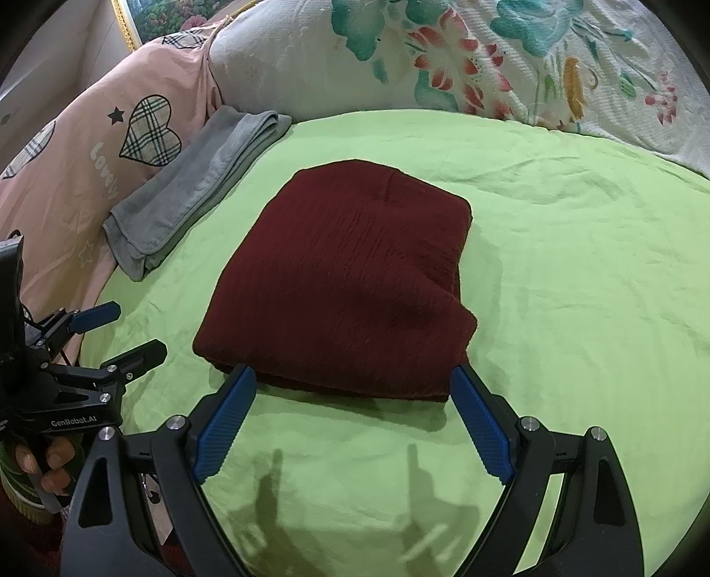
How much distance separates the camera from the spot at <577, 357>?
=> 15.9 centimetres
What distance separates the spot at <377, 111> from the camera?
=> 46.0 centimetres
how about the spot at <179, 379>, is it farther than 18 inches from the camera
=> nope
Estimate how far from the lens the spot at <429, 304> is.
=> 17.3 centimetres
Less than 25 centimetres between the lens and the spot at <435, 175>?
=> nope
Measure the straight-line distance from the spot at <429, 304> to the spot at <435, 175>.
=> 24.4 centimetres
